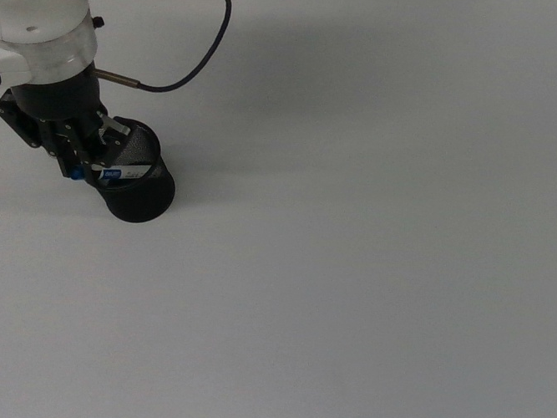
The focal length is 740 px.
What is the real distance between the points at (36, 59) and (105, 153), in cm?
15.1
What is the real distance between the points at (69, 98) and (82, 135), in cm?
7.2
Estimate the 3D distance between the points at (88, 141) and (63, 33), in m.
0.17
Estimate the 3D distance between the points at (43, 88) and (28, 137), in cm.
12.9
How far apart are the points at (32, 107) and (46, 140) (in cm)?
8.3
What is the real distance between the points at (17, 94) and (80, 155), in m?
0.11
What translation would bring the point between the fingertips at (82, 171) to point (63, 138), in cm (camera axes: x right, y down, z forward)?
-0.6, -3.3, -3.5
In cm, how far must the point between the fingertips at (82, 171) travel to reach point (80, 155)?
5.4
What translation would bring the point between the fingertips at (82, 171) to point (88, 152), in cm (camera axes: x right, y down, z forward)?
2.7, -1.7, -5.2
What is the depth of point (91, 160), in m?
0.76
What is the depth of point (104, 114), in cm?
71.5
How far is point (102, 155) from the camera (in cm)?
74.1
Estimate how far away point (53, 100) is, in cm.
65.3
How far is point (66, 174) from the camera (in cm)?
79.1
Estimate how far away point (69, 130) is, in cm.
70.8
